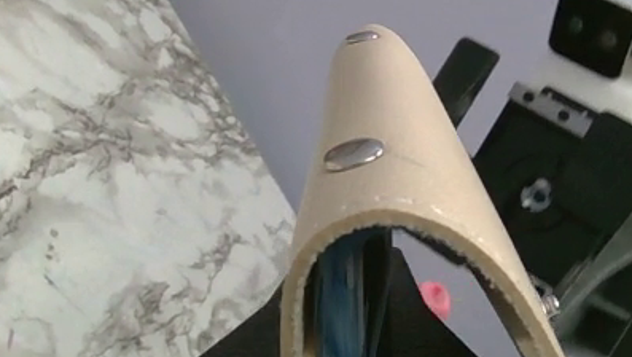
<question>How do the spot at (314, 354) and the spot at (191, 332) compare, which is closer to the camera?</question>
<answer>The spot at (314, 354)</answer>
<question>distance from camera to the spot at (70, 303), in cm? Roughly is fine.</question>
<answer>42 cm</answer>
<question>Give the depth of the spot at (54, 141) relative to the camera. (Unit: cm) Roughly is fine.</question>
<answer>49 cm</answer>
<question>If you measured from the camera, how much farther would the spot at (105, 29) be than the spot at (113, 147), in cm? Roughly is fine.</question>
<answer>9 cm</answer>
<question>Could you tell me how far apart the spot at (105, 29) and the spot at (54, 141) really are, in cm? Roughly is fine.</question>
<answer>18 cm</answer>
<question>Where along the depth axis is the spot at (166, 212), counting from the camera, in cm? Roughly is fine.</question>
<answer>57 cm</answer>
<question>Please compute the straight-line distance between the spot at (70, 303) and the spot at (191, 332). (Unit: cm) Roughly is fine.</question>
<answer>11 cm</answer>
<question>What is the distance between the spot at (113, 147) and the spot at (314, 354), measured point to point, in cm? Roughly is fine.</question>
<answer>49 cm</answer>
